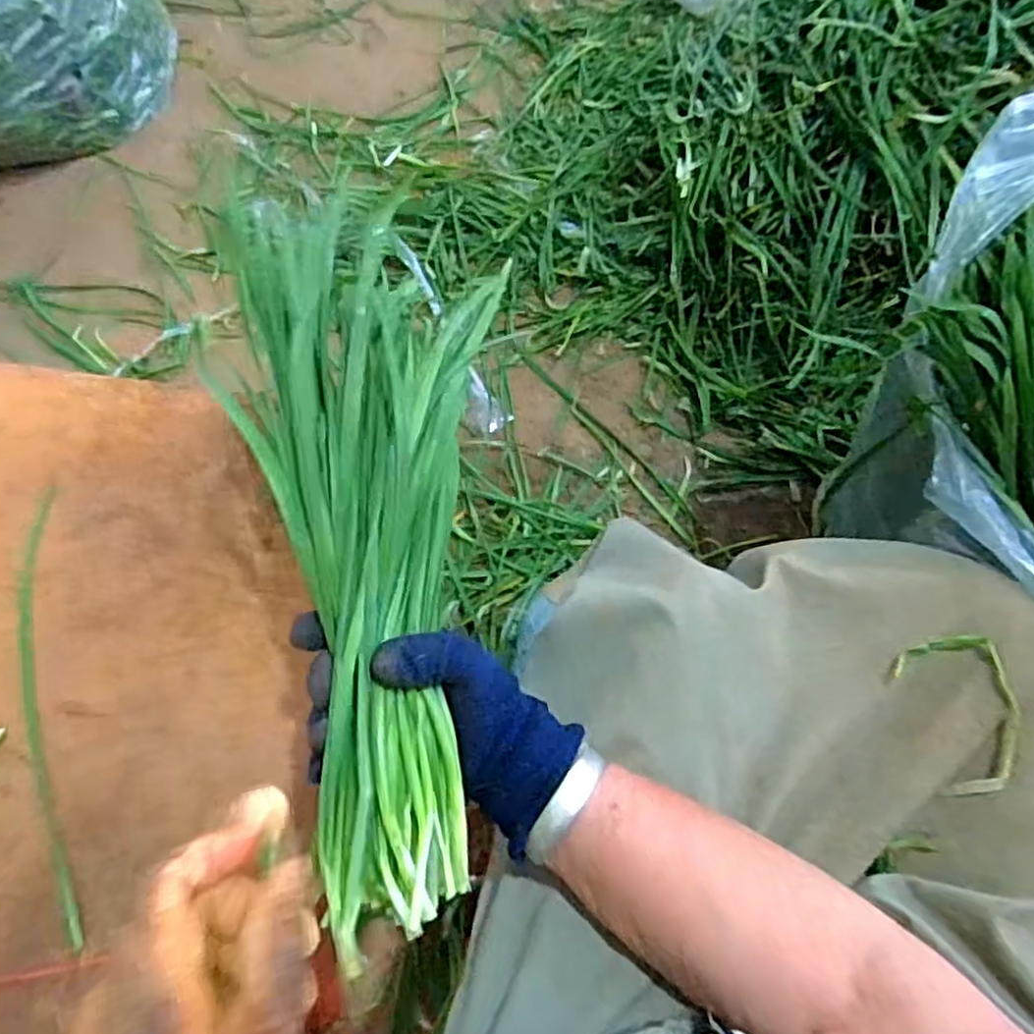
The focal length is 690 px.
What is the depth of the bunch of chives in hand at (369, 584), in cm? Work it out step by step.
Opposite edges: (350, 215), (350, 977)
True span ~ 40.6 cm
Span in pixels = 977 - 215 = 762 px
Depth = focal length * true span / span in pixels = 690 * 40.6 / 762 = 36.8 cm
